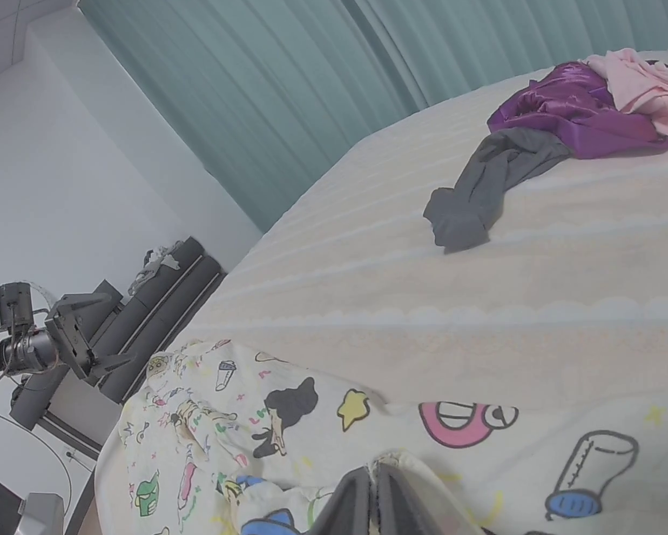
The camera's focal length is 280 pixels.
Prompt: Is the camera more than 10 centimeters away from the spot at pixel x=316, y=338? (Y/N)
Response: Y

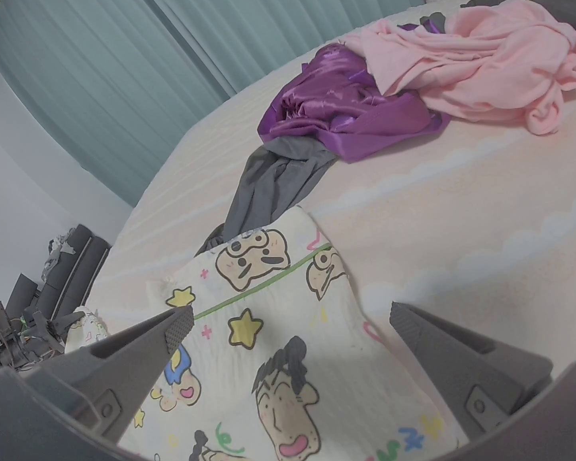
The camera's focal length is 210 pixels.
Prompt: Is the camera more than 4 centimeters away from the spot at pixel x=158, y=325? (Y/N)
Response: Y

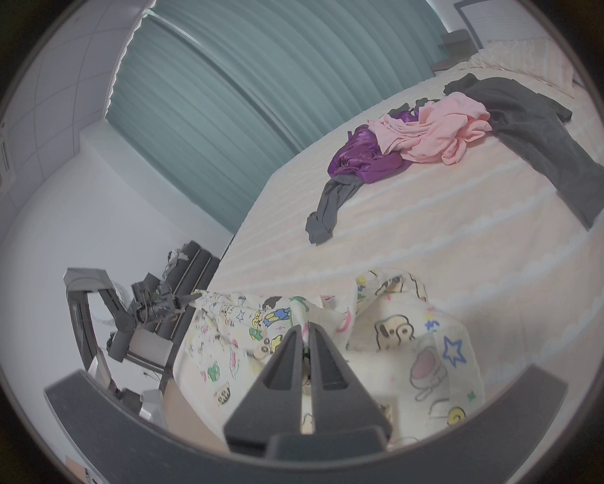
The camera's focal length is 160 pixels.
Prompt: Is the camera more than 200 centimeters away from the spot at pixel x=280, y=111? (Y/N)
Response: N

